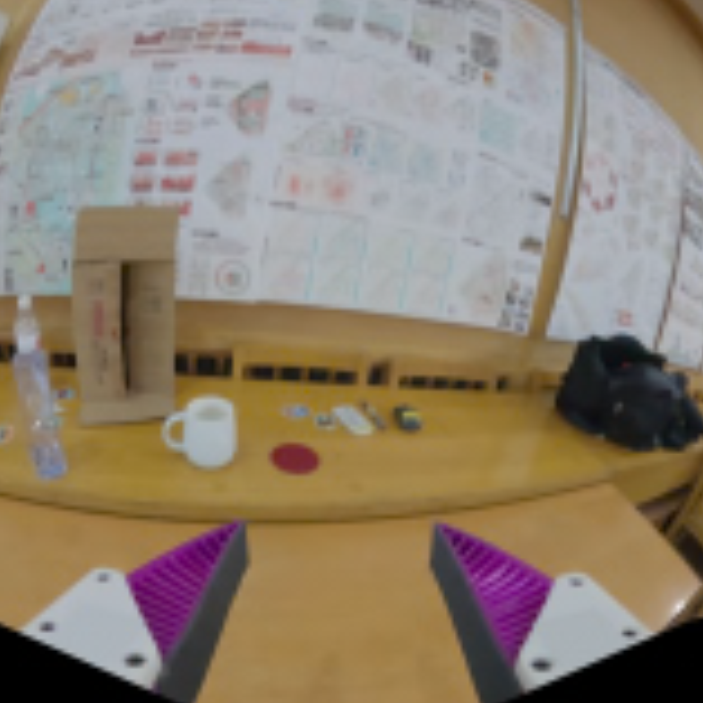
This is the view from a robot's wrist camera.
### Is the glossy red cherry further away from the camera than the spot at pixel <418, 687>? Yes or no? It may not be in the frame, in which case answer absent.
absent

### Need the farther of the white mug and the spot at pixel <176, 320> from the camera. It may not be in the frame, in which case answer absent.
The spot at pixel <176, 320>

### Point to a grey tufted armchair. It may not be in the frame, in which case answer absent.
absent

